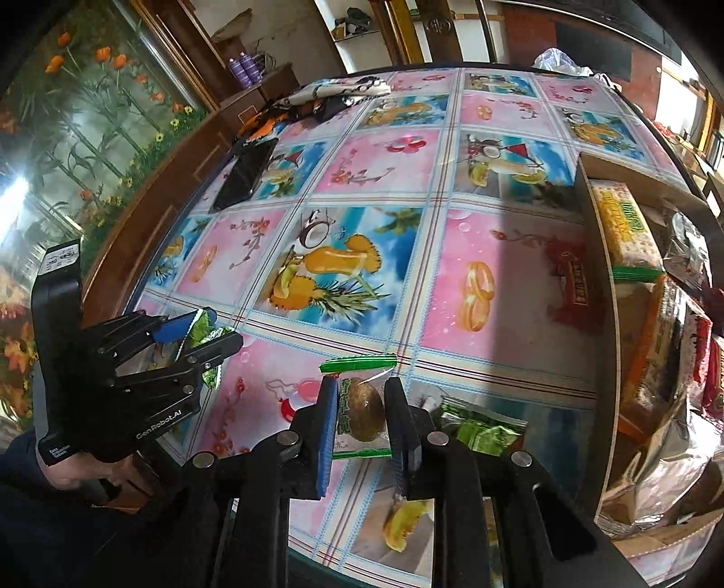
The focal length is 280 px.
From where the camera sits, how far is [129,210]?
747mm

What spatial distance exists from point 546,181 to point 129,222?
120.2 cm

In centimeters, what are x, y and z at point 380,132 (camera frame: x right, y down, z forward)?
(3.1, -24.0, 31.4)

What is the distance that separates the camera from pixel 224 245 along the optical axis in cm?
30.4

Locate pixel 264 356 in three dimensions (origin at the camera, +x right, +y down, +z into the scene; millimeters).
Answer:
(-75, 35, 213)

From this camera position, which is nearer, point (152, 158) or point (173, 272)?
point (173, 272)

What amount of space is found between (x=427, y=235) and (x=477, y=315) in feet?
0.26

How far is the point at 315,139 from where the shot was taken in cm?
36.1

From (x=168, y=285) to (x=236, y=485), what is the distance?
0.34 m

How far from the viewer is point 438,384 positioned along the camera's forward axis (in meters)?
0.16

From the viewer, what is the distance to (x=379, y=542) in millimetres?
127

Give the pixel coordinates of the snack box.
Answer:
[597, 281]

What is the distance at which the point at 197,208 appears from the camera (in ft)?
1.26

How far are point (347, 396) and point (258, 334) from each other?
0.13 metres

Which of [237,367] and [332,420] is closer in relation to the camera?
[332,420]

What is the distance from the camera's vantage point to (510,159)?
22.6 centimetres

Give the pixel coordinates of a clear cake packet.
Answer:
(360, 407)

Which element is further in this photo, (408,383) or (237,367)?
(237,367)

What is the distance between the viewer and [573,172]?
0.20 m
